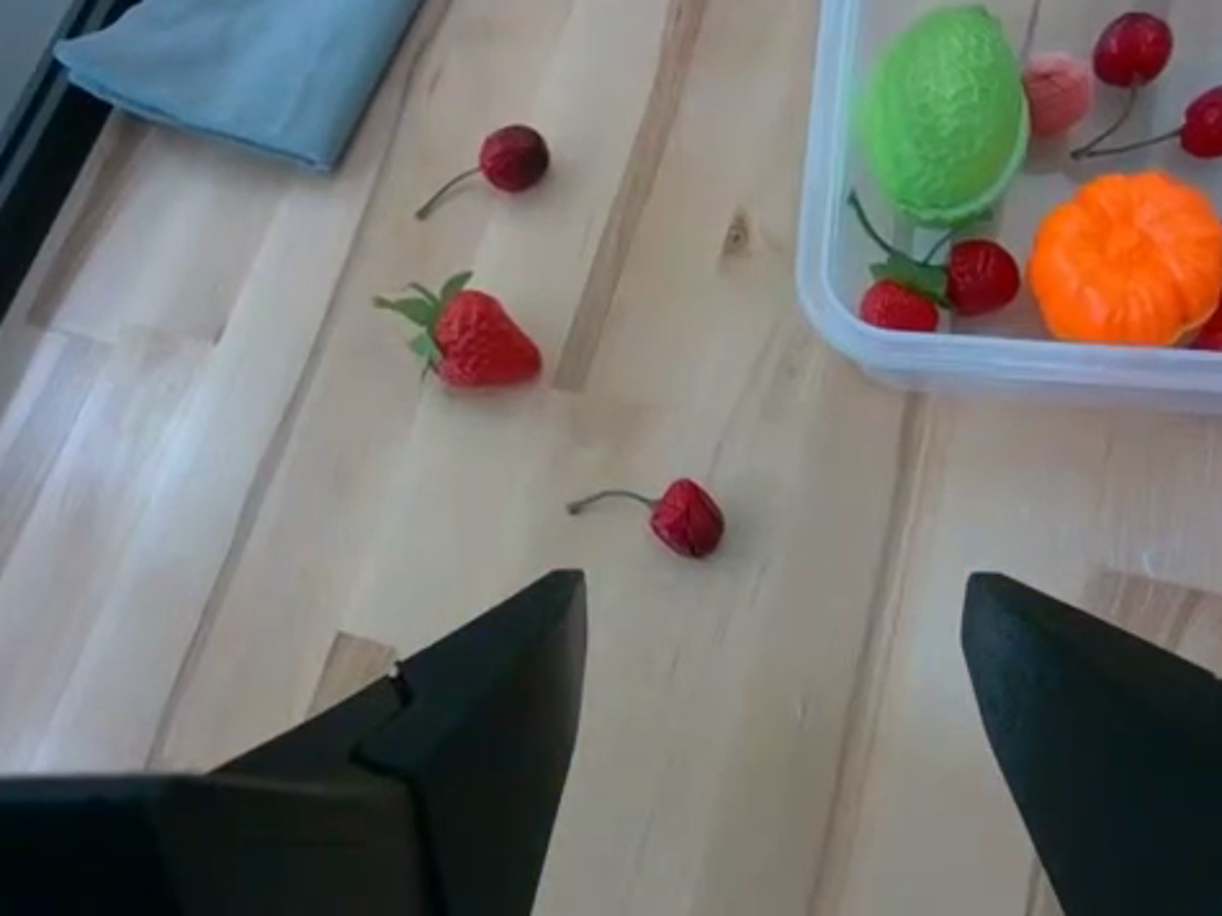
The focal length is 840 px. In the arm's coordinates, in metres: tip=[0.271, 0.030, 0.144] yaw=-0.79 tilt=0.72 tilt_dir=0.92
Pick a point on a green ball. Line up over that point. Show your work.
Green ball: pixel (942, 104)
Going straight down, the gripper lands at: (797, 704)
Offset right in the image ≈ 0.049 m
Offset up in the image ≈ 0.162 m
Image right, in the arm's axes = (cos(yaw), sin(yaw)) = (cos(-0.79), sin(-0.79)) = (0.704, -0.710)
Image up, in the arm's axes = (-sin(yaw), cos(yaw)) = (0.710, 0.704)
Move = offset right × image right + offset up × image up = 0.049 × (0.704, -0.710) + 0.162 × (0.710, 0.704) = (0.150, 0.079) m
New position = tip + move = (0.271, 0.030) + (0.150, 0.079) = (0.421, 0.109) m
Length of the move = √(0.150² + 0.079²) = 0.170 m
Already lined up (within 0.02 m)? 0.170 ≥ 0.02, so no
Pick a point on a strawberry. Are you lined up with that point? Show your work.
Strawberry: pixel (474, 348)
Going straight down, the gripper lands at: (797, 704)
Offset right in the image ≈ -0.098 m
Offset up in the image ≈ 0.108 m
Image right, in the arm's axes = (cos(yaw), sin(yaw)) = (cos(-0.79), sin(-0.79)) = (0.704, -0.710)
Image up, in the arm's axes = (-sin(yaw), cos(yaw)) = (0.710, 0.704)
Move = offset right × image right + offset up × image up = -0.098 × (0.704, -0.710) + 0.108 × (0.710, 0.704) = (0.008, 0.146) m
New position = tip + move = (0.271, 0.030) + (0.008, 0.146) = (0.279, 0.176) m
Length of the move = √(0.008² + 0.146²) = 0.146 m
Lined up (within 0.02 m)? 0.146 ≥ 0.02, so no
